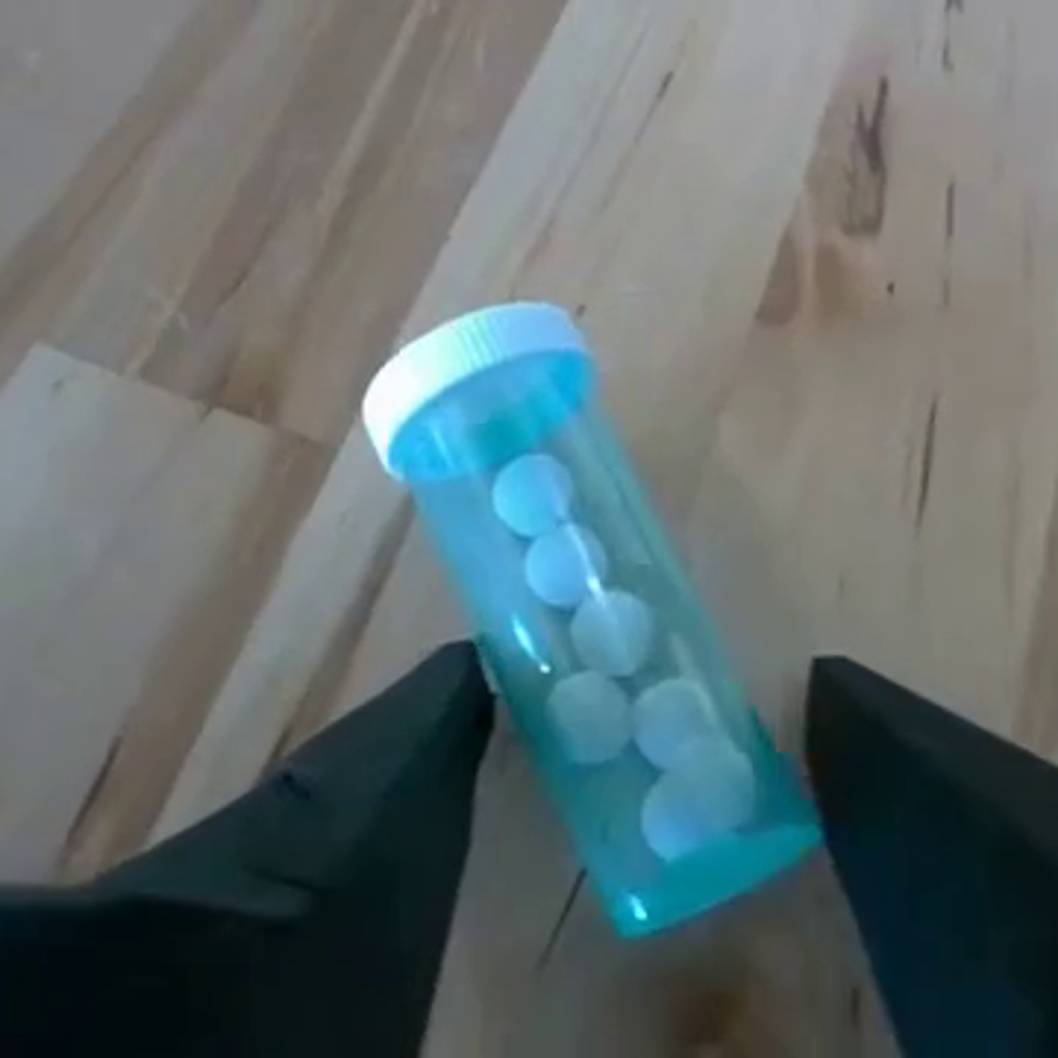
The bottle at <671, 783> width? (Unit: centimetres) Approximately 2.2cm.
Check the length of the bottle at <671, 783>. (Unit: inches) I'd say 2.3in.
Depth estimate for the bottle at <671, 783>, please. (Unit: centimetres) Approximately 8.5cm.
